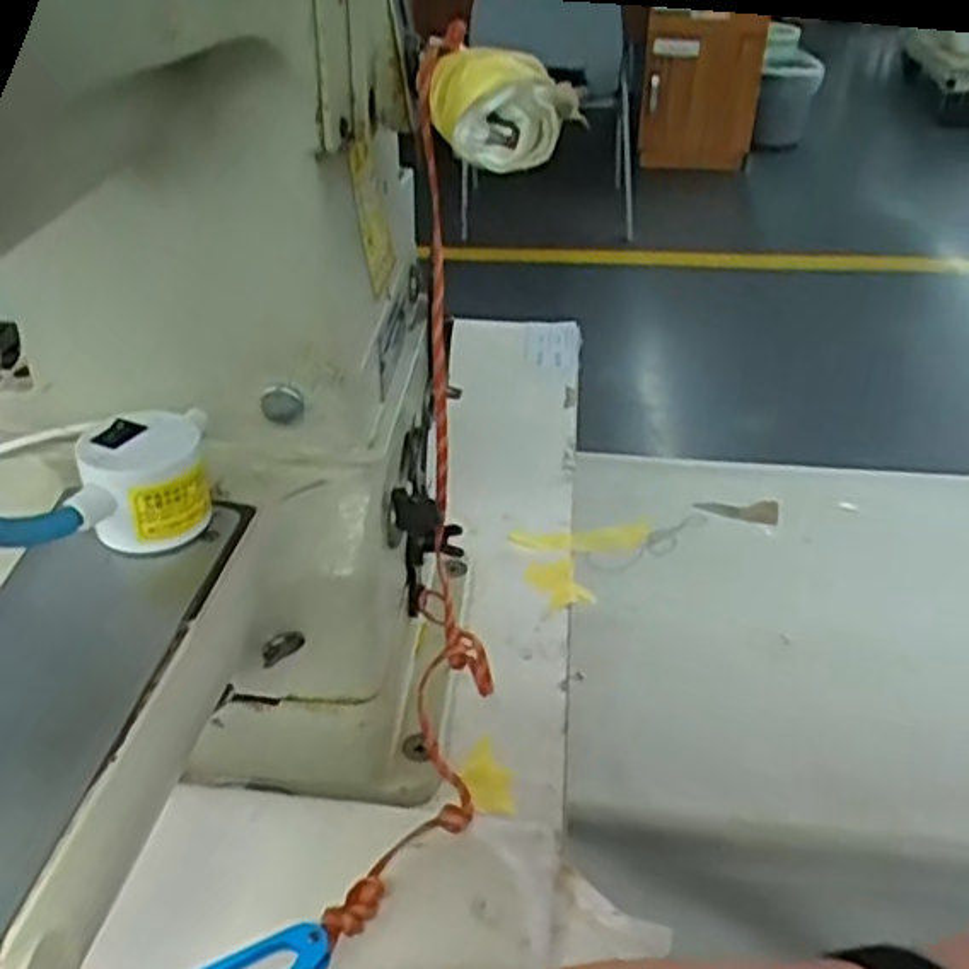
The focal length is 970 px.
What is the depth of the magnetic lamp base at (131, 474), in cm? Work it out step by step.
Edges: (66, 502), (212, 502)
Physical span ≈ 4.5 cm
Span in the image = 212 - 66 = 146 px
Depth = focal length × physical span / span in the image = 970 × 4.5 / 146 = 29.9 cm
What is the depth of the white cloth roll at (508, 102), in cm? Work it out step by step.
Edges: (430, 118), (586, 118)
Physical span ≈ 4.5 cm
Span in the image = 586 - 430 = 156 px
Depth = focal length × physical span / span in the image = 970 × 4.5 / 156 = 28.0 cm
